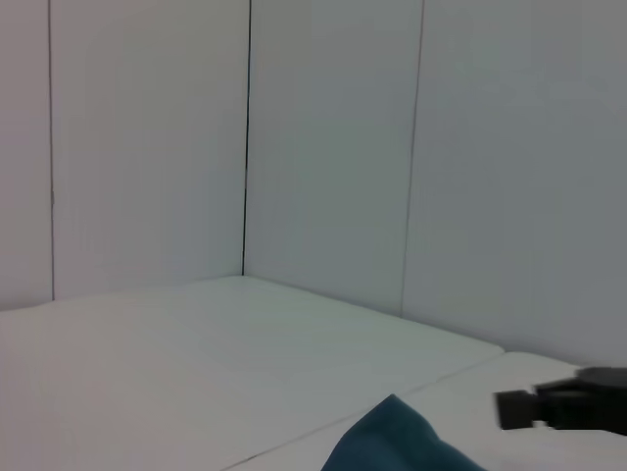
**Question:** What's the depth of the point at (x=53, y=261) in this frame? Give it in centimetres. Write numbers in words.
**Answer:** Ninety-six centimetres

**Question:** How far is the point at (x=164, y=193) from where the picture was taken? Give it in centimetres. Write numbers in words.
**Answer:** One hundred eight centimetres

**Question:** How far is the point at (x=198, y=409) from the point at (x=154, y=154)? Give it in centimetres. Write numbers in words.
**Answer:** Fifty-nine centimetres

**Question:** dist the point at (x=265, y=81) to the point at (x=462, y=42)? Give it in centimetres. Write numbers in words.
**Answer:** Forty-two centimetres

